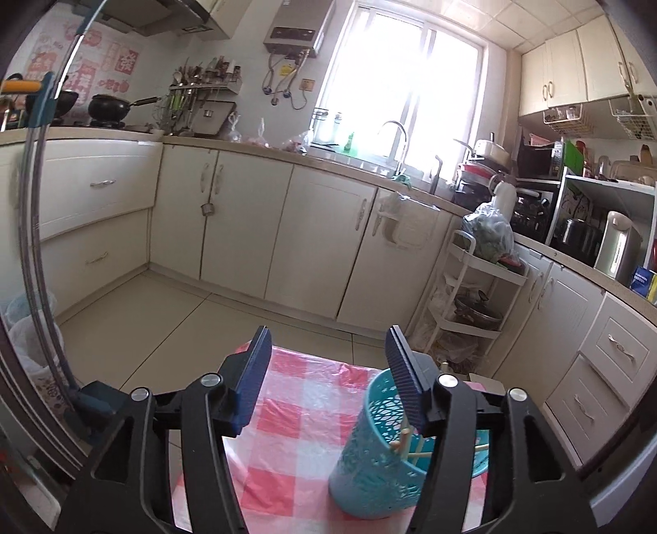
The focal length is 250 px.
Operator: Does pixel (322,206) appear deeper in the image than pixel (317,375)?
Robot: Yes
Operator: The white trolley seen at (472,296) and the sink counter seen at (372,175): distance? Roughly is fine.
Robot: 75 centimetres
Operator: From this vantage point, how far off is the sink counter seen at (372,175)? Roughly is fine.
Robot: 107 centimetres
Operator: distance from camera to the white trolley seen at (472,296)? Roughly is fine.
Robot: 109 centimetres
